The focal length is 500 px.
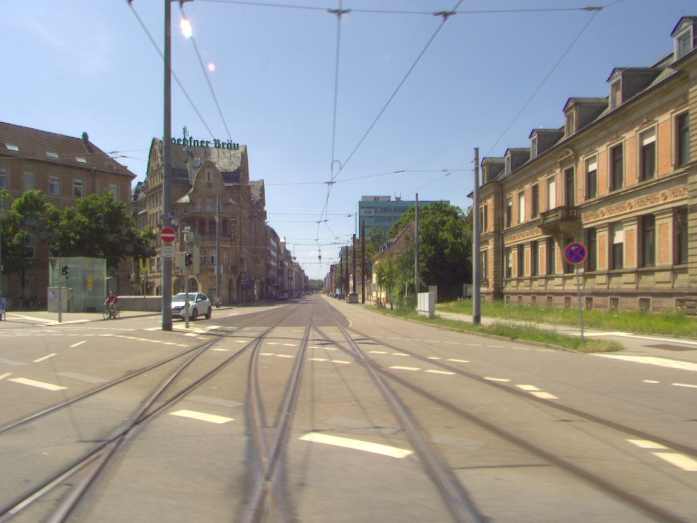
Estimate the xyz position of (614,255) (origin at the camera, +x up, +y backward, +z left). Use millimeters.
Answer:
(291, -29981, -15054)

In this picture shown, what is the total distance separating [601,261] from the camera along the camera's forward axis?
30701 mm

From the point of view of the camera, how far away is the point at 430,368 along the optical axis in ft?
33.6

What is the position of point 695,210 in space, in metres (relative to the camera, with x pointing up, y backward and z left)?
(1.99, -22.35, -14.42)

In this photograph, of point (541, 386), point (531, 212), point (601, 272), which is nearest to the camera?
point (541, 386)

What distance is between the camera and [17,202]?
46902mm

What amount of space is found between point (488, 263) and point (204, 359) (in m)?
39.6

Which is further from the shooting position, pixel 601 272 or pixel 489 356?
pixel 601 272

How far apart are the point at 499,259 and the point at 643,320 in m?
23.3

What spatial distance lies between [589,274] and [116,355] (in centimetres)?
2856

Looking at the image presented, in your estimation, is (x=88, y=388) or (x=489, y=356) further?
(x=489, y=356)

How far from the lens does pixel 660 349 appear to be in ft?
48.2

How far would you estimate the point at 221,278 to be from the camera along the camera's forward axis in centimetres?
5908

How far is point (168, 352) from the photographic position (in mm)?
12754

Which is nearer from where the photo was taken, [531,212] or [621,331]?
[621,331]

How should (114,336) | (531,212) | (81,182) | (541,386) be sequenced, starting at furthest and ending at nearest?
(81,182), (531,212), (114,336), (541,386)

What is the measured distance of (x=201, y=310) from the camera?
93.2 ft

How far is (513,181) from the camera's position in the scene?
43861 mm

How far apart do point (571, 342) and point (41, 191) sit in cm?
4736

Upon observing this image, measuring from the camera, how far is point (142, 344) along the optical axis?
563 inches

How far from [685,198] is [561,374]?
60.5 ft

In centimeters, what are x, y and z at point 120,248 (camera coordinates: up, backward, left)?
(132, -5186, 2405)

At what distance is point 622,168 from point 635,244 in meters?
4.54
